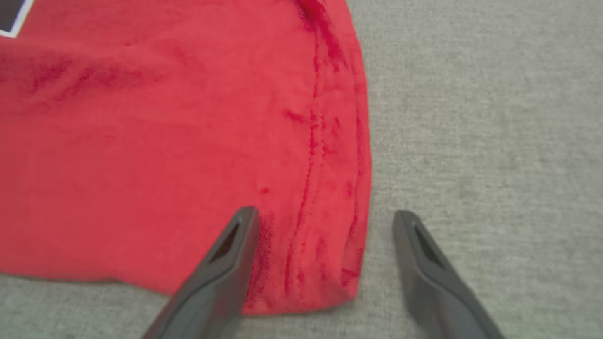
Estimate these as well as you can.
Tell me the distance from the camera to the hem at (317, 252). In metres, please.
The camera is separated from the hem at (317, 252) by 0.088 m.
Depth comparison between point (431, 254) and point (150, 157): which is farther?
Between point (150, 157) and point (431, 254), the one that lies farther from the camera is point (150, 157).
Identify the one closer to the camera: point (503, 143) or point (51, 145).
When point (503, 143) and point (51, 145) are compared by distance to the camera, the closer is point (503, 143).
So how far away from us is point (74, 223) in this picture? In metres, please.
The photo places point (74, 223) at a depth of 0.109 m.
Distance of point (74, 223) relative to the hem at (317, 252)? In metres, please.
The segment joining the hem at (317, 252) and point (74, 223) has a length of 0.077 m.
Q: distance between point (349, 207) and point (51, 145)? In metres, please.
The real-world distance between point (349, 207) and point (51, 145) is approximately 0.112 m.
